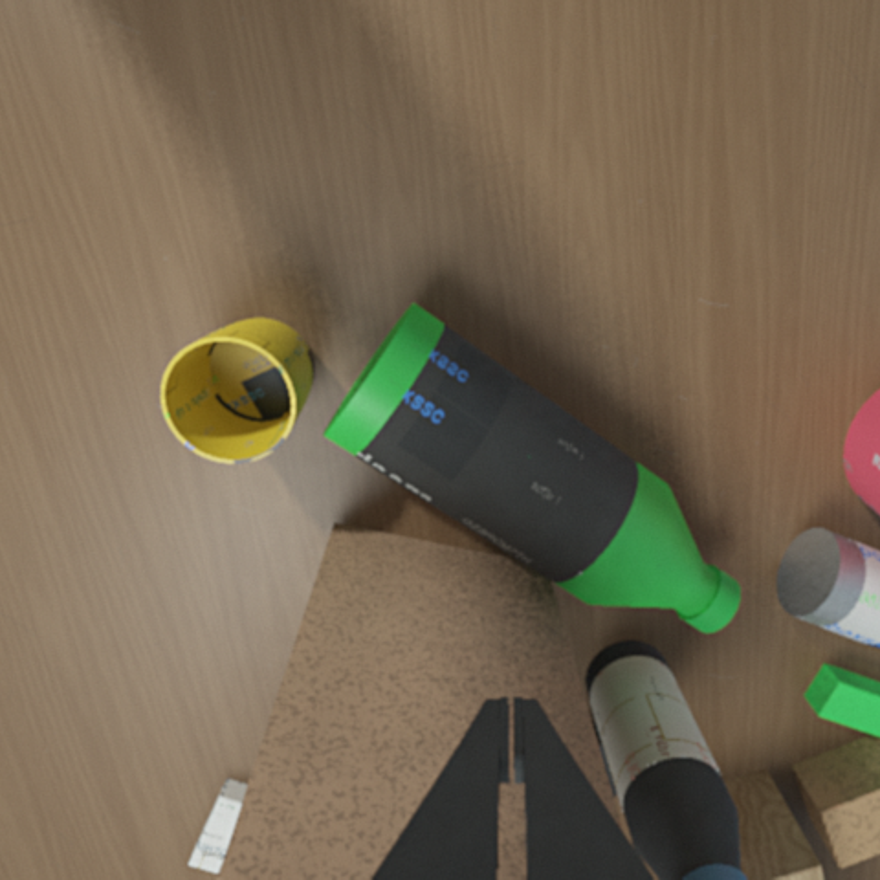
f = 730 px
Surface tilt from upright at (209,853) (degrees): 89 deg
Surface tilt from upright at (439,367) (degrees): 48 deg
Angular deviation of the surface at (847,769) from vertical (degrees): 0 deg
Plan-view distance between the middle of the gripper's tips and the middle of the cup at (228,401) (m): 0.094 m
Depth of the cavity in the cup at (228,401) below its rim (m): 0.053 m
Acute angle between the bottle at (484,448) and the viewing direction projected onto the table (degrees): 55 deg
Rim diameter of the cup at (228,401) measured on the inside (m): 0.047 m
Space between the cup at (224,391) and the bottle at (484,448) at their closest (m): 0.012 m
